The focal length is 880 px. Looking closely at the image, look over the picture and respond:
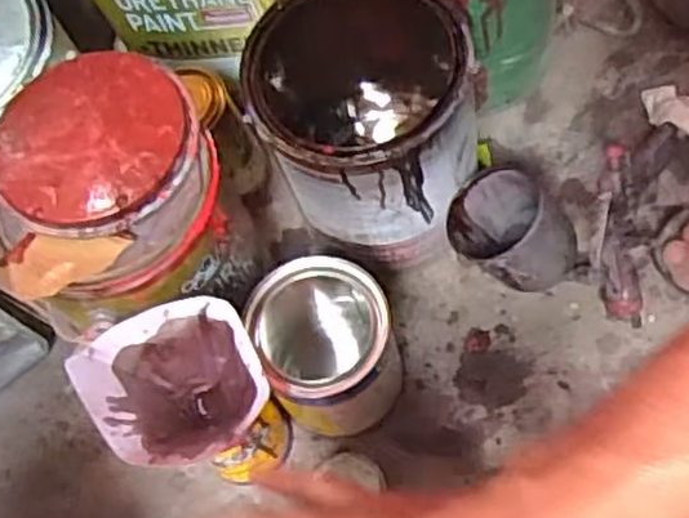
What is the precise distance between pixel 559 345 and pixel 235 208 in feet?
0.955

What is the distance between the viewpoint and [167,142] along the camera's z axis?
0.576m

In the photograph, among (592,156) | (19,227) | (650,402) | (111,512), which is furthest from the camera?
(592,156)

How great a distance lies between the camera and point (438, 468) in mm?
687

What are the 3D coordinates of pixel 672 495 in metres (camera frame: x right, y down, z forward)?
(0.114, 0.082, 0.299)

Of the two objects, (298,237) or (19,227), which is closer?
(19,227)

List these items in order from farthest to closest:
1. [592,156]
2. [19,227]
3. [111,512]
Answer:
[592,156] > [111,512] > [19,227]

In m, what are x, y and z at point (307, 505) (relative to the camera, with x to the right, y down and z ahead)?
(-0.016, 0.111, 0.393)

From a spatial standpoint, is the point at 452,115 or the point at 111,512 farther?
the point at 111,512

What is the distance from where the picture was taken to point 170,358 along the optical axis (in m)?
0.603

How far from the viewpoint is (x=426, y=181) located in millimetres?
639

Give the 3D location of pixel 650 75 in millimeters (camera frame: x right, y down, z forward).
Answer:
(291, -175, 827)

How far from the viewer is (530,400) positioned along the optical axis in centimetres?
70.3

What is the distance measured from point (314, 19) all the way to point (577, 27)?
30.9cm

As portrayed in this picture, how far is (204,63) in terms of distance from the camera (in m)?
0.760

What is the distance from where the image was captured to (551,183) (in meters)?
0.775

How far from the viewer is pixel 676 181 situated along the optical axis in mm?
763

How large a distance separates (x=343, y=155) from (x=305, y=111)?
0.235 m

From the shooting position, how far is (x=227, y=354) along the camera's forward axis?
0.614 metres

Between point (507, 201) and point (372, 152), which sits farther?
point (507, 201)

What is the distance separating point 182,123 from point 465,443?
0.332m

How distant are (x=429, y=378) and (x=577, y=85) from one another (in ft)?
1.039

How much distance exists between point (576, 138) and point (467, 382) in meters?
0.251
